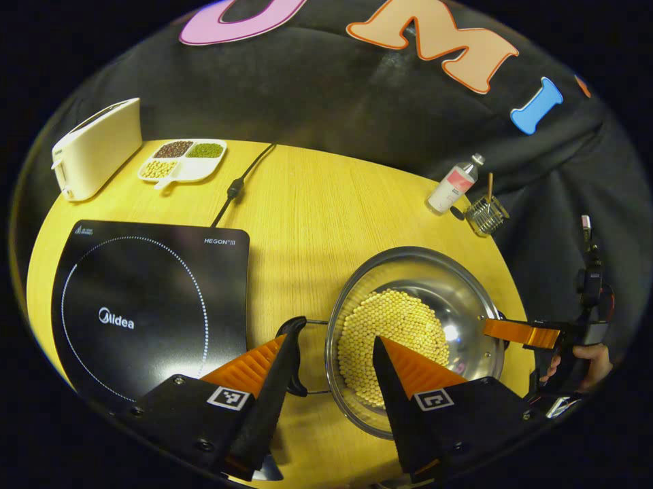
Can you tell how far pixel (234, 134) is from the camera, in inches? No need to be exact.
15 in

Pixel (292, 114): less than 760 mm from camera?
Yep

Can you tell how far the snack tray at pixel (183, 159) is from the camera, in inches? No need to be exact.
11 in

